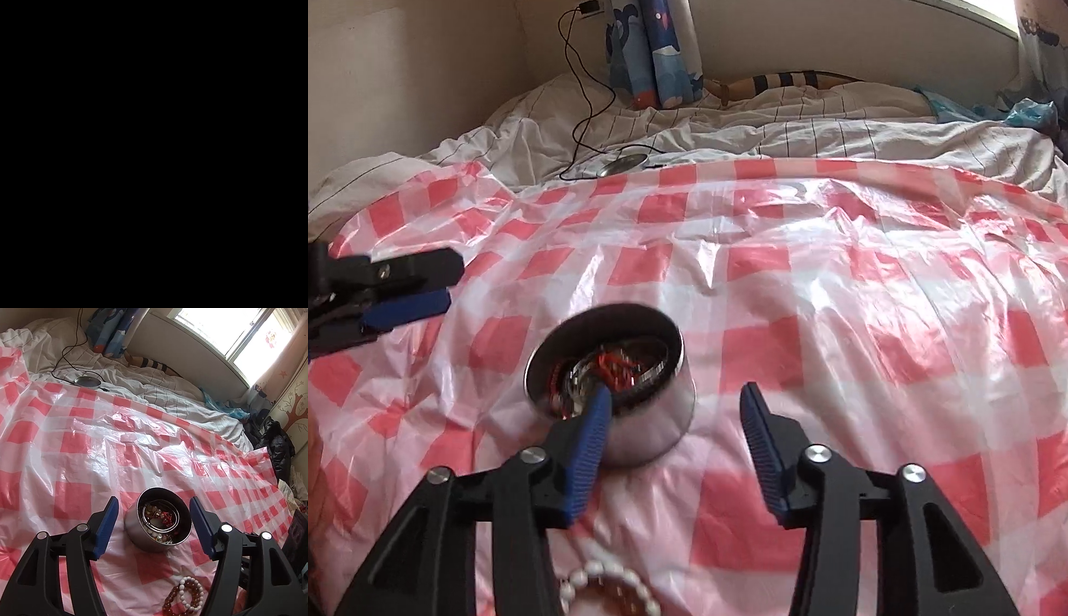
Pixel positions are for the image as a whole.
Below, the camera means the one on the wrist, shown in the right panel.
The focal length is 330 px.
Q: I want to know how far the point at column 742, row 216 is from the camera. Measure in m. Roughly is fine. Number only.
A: 0.35
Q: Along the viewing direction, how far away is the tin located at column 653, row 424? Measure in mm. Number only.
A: 162
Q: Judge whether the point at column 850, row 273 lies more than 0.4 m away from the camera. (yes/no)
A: No.
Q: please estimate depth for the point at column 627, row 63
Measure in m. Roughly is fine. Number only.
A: 0.65
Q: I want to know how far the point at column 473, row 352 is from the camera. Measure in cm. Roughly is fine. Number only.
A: 25
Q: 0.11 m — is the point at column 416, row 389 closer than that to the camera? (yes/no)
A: No.
